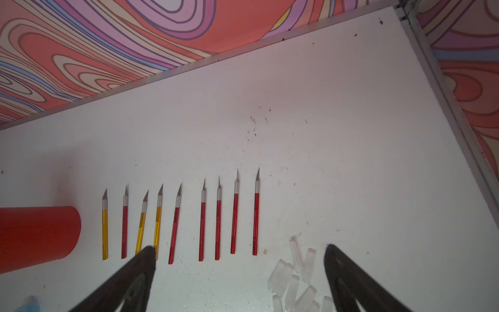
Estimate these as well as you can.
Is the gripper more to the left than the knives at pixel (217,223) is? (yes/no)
No.
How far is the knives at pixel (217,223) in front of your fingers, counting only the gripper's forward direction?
17.2 centimetres.
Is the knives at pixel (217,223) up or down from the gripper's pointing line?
Down.
